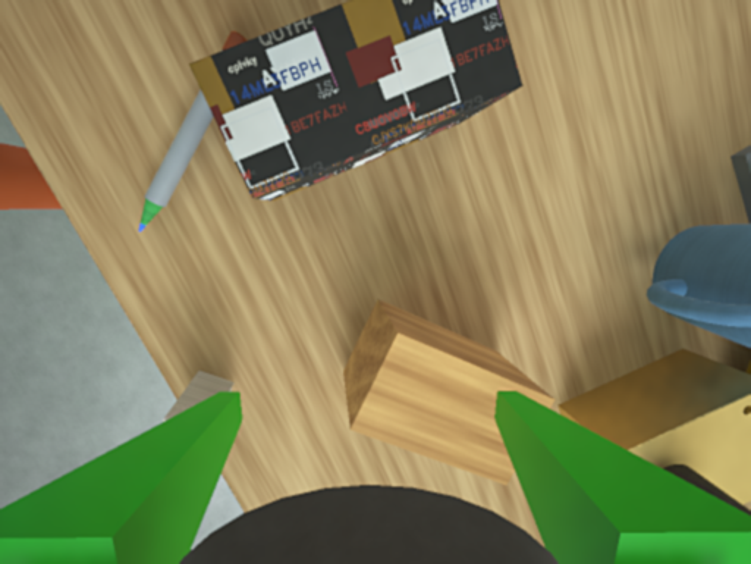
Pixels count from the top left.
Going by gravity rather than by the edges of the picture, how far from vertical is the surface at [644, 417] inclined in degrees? approximately 0°
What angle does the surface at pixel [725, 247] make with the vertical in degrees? approximately 4°
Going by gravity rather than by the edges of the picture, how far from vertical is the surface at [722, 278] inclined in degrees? approximately 3°
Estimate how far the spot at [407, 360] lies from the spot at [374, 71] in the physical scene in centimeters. approximately 11.4 cm
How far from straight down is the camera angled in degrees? approximately 14°
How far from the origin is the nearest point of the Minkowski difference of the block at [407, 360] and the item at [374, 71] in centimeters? approximately 7.3 cm
